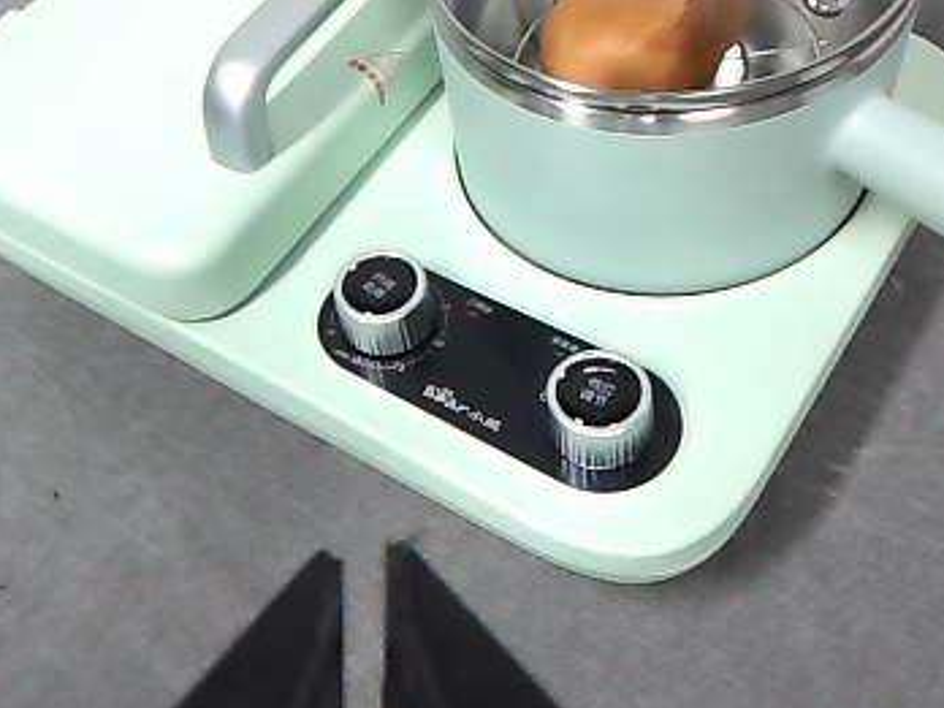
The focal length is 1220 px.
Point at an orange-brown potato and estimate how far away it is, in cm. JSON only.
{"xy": [646, 14], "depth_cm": 39.2}
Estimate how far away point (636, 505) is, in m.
0.376
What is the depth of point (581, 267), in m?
0.423
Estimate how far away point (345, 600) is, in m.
0.432
